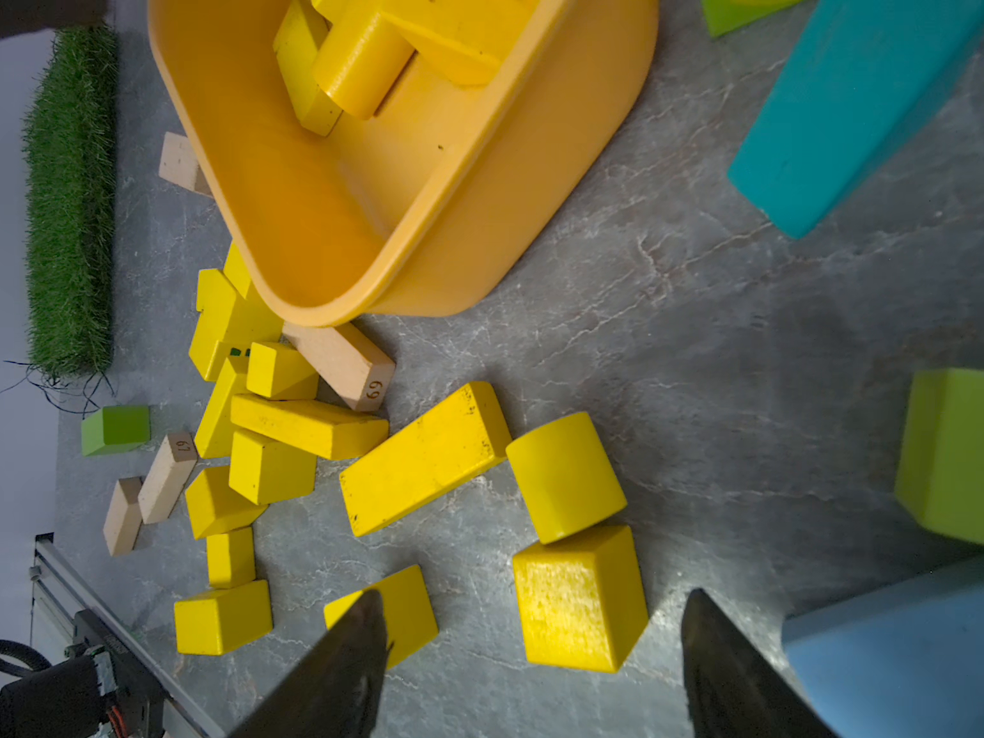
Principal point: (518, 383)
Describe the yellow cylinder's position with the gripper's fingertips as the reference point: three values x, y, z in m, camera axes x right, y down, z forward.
0.011, -0.022, 0.034
